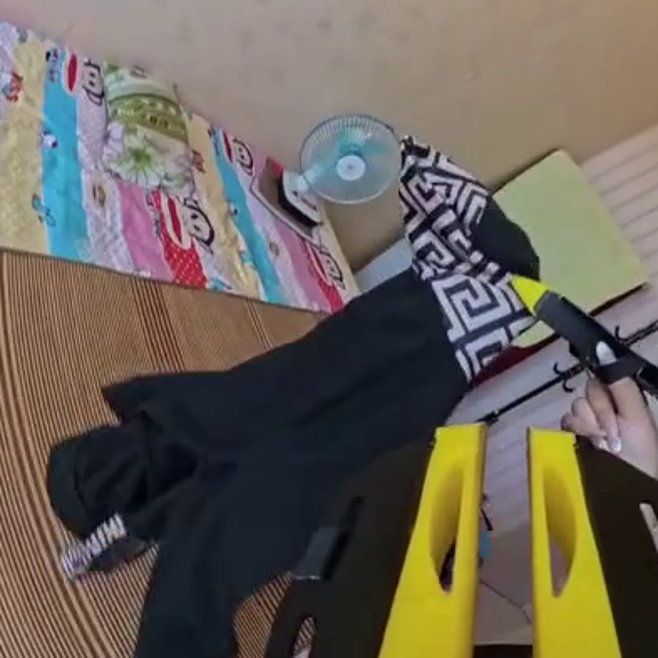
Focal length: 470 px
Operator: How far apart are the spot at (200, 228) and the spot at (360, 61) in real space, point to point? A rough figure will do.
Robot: Around 1.0m
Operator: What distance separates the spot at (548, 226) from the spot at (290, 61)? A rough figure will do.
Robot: Around 1.8m
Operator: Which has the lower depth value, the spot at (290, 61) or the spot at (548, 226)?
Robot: The spot at (290, 61)
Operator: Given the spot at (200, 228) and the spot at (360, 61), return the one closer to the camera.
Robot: The spot at (200, 228)
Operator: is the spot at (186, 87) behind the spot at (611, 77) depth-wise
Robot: No
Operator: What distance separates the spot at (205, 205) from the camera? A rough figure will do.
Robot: Around 1.5m
